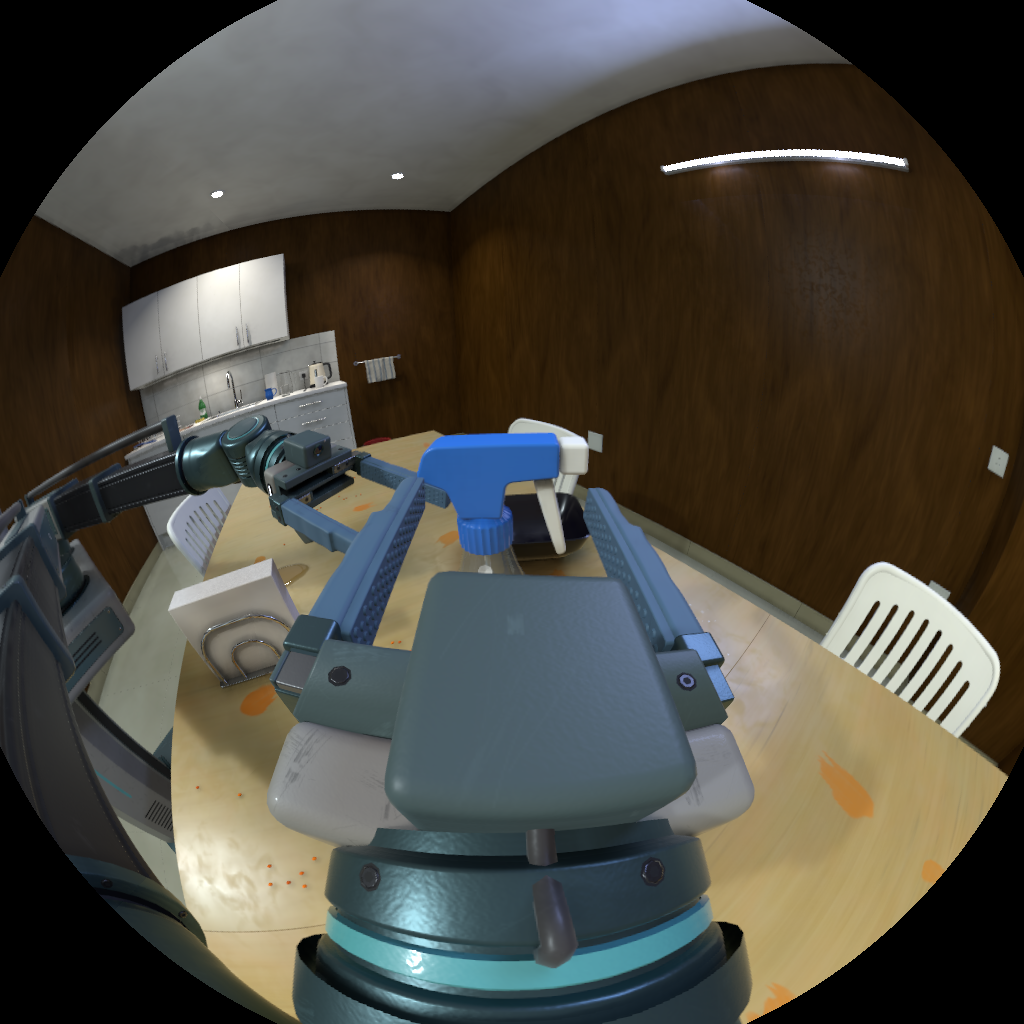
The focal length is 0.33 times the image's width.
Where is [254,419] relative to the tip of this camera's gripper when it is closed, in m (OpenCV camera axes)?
(-0.284, -0.096, 0.124)

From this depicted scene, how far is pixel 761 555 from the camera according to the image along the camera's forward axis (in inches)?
52.11

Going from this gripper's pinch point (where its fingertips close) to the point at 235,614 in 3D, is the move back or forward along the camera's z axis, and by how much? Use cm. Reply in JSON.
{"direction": "forward", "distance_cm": 10.6}

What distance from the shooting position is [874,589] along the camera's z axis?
1.116ft

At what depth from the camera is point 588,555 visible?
526mm

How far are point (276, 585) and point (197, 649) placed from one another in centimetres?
15.0

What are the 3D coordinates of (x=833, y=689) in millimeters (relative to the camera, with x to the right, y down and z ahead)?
(387, 214, 235)

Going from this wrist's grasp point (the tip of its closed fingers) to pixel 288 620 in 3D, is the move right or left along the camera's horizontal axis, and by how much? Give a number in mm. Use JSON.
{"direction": "left", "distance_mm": 252}

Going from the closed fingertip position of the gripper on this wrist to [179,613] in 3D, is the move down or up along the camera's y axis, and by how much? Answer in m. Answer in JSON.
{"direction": "down", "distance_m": 0.118}

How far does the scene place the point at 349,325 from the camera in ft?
8.70

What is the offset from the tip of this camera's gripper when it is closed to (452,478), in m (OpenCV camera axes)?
(-0.031, -0.012, 0.024)

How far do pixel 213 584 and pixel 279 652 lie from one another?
0.12 m

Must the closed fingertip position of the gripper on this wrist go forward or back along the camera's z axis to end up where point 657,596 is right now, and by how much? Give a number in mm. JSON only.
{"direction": "back", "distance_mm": 74}

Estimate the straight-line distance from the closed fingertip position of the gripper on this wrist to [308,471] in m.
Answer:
0.19

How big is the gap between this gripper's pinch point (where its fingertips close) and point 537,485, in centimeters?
3.6

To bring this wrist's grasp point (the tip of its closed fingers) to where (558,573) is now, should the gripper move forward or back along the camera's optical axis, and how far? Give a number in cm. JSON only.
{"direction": "forward", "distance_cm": 32.1}

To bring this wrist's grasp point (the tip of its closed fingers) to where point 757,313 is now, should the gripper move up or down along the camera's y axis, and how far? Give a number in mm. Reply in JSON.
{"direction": "up", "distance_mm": 830}

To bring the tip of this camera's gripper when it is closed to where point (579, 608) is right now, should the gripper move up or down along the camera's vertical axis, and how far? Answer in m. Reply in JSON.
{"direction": "down", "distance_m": 0.021}

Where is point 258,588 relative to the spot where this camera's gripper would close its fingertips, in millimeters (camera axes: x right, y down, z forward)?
(-266, 89, 116)

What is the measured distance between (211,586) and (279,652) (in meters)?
0.12
